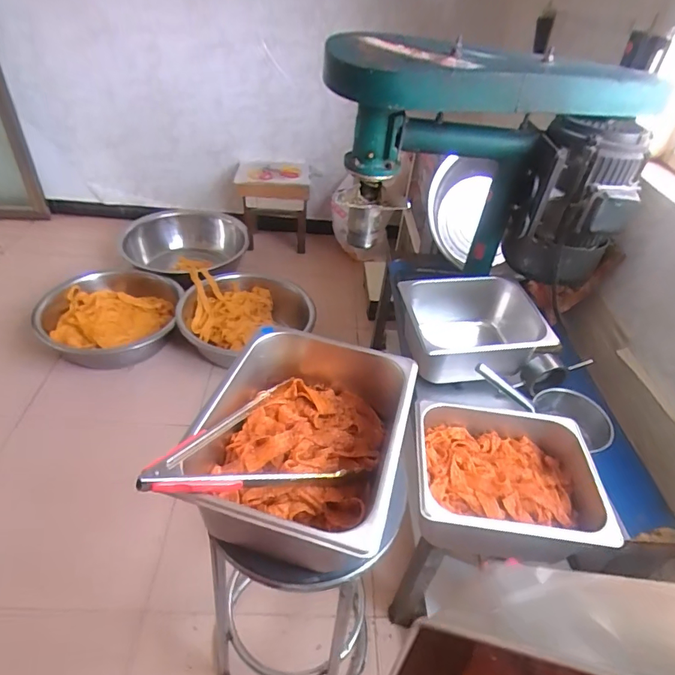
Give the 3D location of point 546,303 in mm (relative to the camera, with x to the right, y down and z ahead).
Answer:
(642, -104, 1424)

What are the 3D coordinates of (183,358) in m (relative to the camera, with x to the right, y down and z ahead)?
(-0.604, 0.081, 1.820)

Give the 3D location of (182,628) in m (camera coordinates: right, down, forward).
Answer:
(-0.377, 0.709, 1.129)

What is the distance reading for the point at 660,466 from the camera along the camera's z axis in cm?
109.0

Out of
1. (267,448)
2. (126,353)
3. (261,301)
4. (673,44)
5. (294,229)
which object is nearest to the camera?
(267,448)

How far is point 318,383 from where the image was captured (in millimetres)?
783

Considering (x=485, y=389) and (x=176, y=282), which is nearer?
(x=485, y=389)

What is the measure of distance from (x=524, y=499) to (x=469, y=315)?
550 millimetres

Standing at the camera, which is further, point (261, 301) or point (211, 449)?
point (261, 301)

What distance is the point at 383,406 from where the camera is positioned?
2.485 ft

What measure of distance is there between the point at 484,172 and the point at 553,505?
3.439ft

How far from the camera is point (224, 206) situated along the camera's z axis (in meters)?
2.430

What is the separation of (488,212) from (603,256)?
0.341 metres

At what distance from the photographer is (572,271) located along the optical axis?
1.199 metres

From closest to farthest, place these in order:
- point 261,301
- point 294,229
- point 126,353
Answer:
point 126,353 < point 261,301 < point 294,229

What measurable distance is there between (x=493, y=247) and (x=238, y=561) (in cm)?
96.8

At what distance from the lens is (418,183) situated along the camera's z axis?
1.966 metres

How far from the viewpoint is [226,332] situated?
6.015 feet

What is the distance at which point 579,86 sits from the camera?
0.926 m

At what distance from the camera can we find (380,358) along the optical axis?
0.736 m

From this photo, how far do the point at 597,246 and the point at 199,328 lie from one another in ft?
4.620

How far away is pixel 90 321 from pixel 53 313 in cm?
20.9

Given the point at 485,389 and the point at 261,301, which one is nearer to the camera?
the point at 485,389
